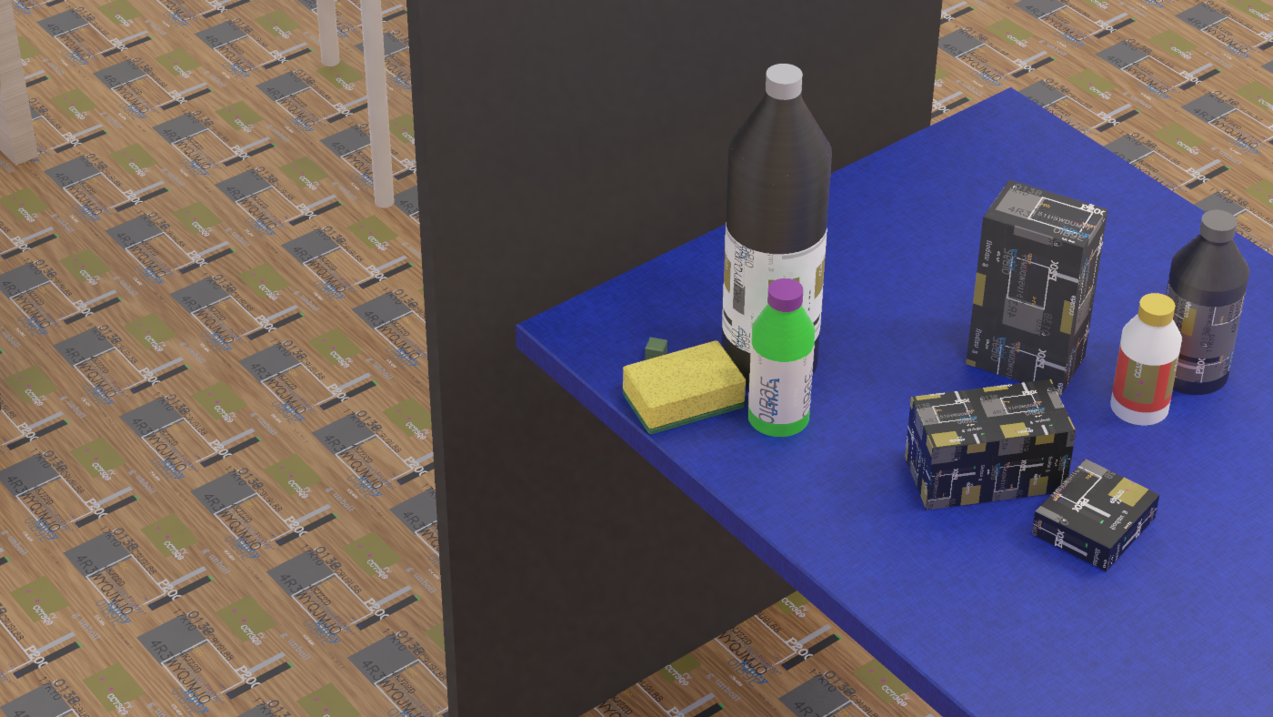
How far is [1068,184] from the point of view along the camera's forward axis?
8.437ft

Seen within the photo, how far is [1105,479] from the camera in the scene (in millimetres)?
2205

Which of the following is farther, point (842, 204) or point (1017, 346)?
point (842, 204)

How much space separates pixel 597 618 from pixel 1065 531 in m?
0.894

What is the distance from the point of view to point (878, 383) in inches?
92.16

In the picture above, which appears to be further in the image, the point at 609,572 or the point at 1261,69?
the point at 1261,69

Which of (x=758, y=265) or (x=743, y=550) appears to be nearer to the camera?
(x=758, y=265)

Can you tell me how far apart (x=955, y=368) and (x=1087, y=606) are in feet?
1.016

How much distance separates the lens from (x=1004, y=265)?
2.273 m

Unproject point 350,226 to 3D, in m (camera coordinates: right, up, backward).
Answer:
(-0.411, 0.190, -3.743)

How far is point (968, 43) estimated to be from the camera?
411.4 cm

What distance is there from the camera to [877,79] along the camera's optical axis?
2753mm

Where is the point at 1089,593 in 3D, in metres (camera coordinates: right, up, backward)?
(0.373, -0.193, -2.141)

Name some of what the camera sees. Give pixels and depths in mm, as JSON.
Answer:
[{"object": "sponge", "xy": [684, 387], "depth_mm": 2284}, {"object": "bottle", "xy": [1207, 303], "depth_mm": 2264}]

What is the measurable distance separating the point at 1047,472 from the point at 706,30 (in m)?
0.599

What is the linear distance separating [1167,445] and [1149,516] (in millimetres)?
108

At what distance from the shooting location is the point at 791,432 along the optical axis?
2285 millimetres

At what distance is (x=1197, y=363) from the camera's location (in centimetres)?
230.8
